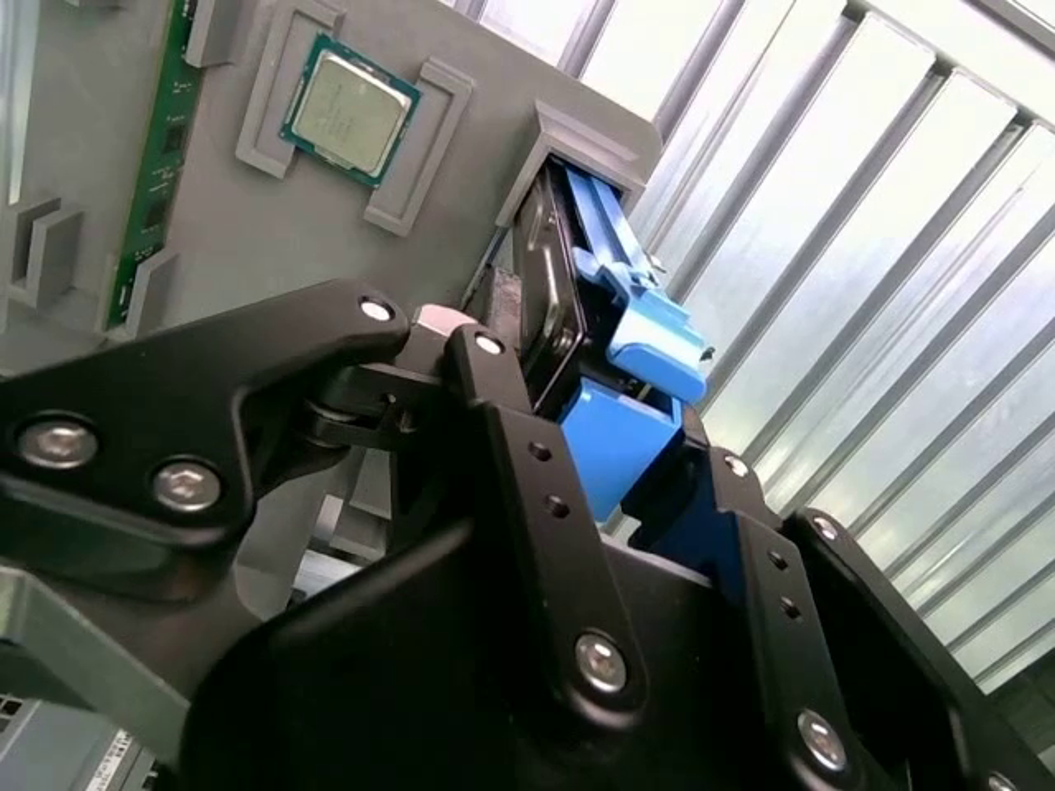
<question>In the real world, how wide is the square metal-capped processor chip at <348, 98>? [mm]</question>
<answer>36 mm</answer>
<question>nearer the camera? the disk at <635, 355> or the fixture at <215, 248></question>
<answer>the disk</answer>
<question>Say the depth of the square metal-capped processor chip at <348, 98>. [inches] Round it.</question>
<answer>8 in</answer>
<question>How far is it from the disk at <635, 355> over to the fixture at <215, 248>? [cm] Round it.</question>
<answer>21 cm</answer>
